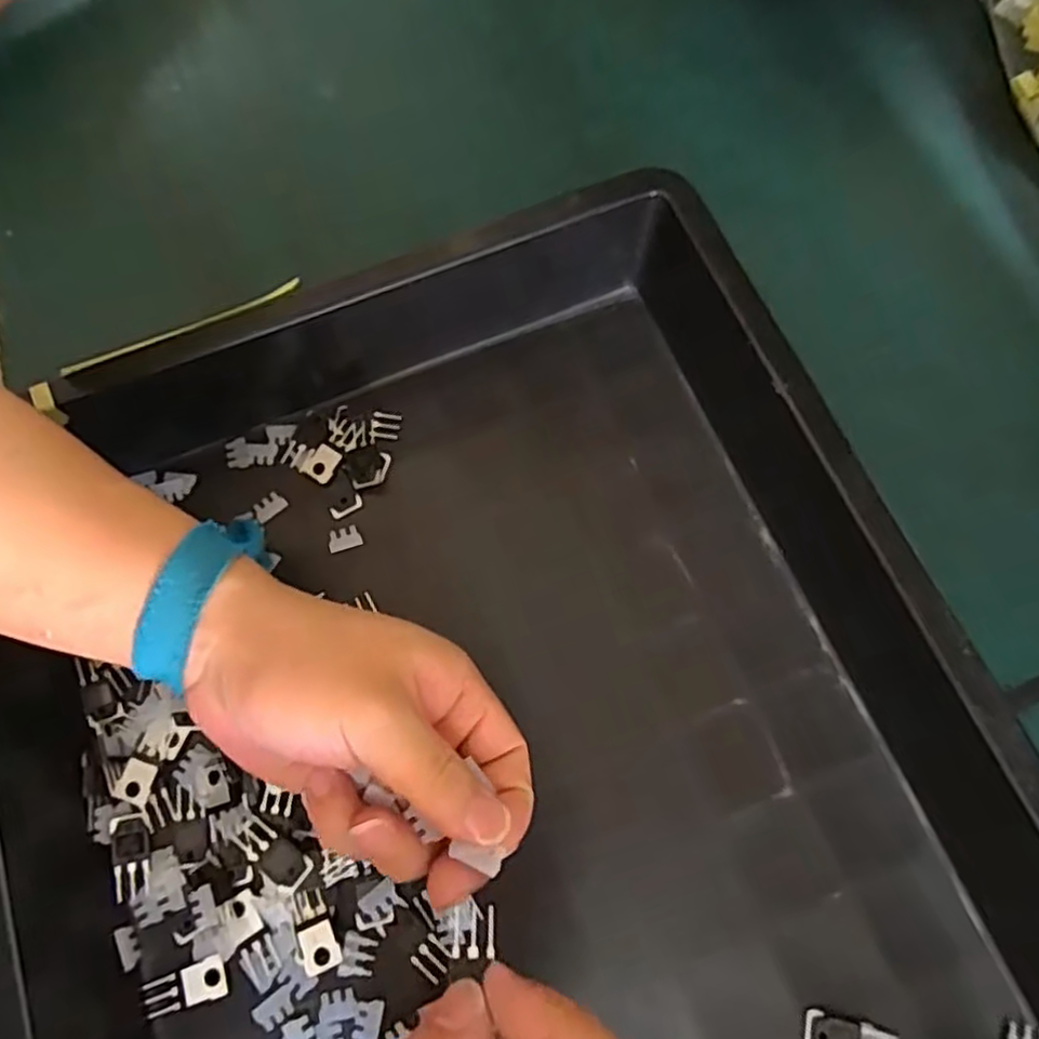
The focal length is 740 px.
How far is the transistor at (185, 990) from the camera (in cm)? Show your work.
Opposite edges: (143, 1004), (228, 973)
Physical size: about 3.7 cm
Size in the image = sqrt((228 - 143)^2 + (1004 - 973)^2) = 90 px
Distance = focal length * physical size / size in the image = 740 * 3.7 / 90 = 30.4 cm
